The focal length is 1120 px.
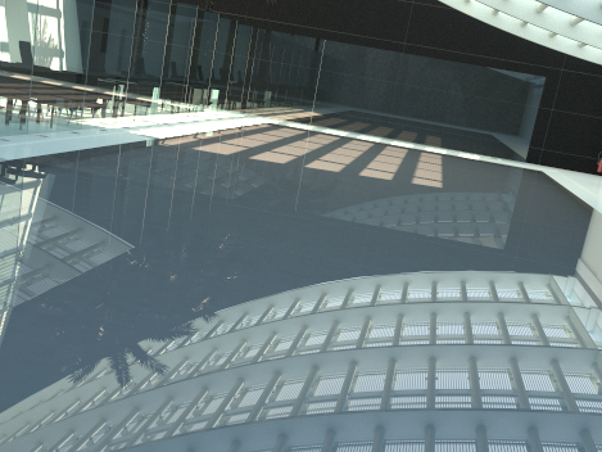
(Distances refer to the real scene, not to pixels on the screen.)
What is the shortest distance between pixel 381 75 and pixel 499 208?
1876 centimetres

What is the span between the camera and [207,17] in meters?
30.3

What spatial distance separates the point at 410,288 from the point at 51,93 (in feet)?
34.6

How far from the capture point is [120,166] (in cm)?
1616

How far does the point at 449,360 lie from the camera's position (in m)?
7.48

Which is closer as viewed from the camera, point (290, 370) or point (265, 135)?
point (290, 370)

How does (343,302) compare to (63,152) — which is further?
(63,152)

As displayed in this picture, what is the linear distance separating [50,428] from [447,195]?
1655 centimetres

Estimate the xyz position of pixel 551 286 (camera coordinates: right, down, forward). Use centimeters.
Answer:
(253, 63, 1170)

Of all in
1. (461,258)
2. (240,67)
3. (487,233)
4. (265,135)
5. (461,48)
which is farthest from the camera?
(461,48)

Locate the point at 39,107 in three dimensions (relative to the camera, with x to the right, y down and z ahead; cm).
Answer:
(-414, -182, 1845)

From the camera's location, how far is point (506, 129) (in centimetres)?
3799

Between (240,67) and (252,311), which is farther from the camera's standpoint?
(240,67)

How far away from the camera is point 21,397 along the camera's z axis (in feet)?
16.7

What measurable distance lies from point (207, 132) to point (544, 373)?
19.8 m

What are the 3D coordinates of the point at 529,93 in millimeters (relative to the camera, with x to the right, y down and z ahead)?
(7149, -3968, 37814)

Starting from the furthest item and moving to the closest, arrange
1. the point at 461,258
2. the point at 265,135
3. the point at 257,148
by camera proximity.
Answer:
1. the point at 265,135
2. the point at 257,148
3. the point at 461,258

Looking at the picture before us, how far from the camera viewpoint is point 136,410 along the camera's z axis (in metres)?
5.21

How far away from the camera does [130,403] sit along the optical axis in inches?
208

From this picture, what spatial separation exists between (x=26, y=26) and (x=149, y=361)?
484 inches

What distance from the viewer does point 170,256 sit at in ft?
31.5

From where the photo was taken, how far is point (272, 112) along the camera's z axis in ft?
127

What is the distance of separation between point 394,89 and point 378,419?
33.0 m
